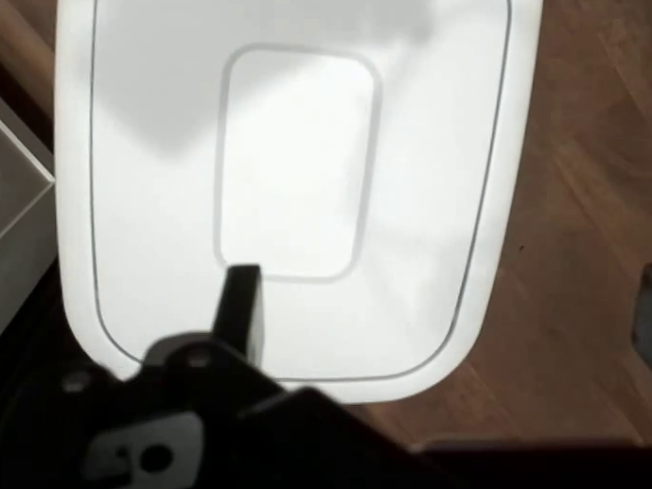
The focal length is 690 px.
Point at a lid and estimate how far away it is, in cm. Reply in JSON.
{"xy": [301, 26], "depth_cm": 43.6}
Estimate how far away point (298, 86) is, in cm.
44.7
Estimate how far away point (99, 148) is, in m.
0.45
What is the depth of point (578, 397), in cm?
126.9
